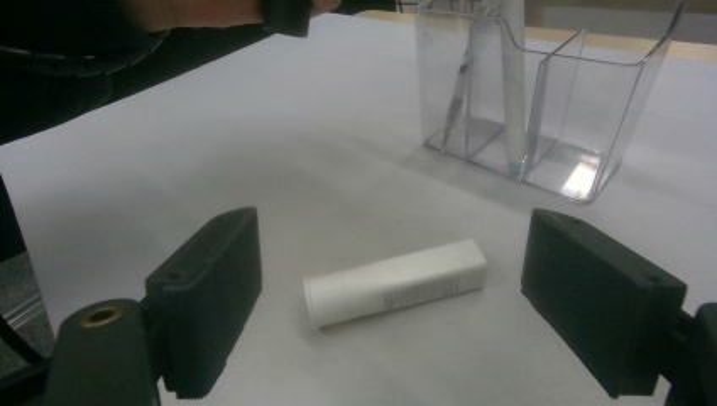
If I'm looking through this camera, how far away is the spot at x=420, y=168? 27.2 cm
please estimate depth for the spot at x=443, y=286 18.0 cm
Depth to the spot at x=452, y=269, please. 17.7 cm
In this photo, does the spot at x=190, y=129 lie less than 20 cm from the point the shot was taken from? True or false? False
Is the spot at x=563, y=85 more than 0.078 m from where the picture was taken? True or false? True
